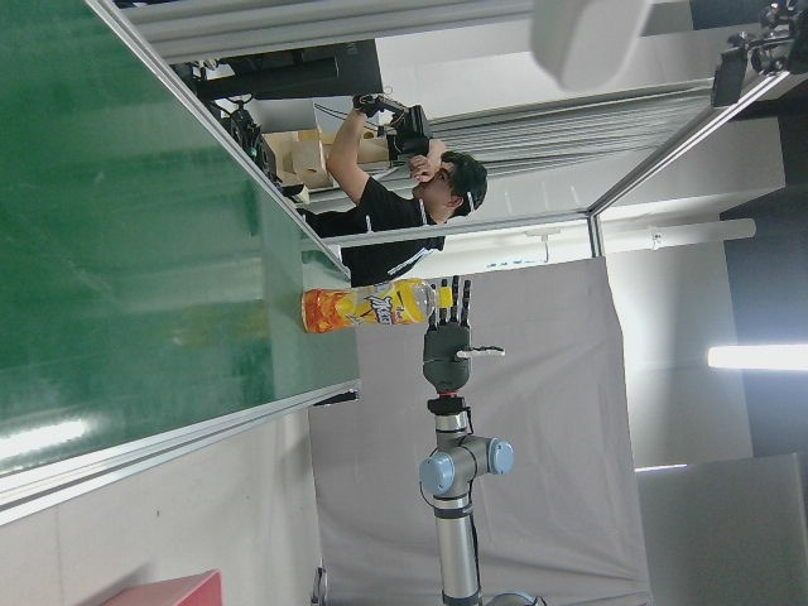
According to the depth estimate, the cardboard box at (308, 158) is 187.2 centimetres from the camera.
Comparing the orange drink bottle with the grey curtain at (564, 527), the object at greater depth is the grey curtain.
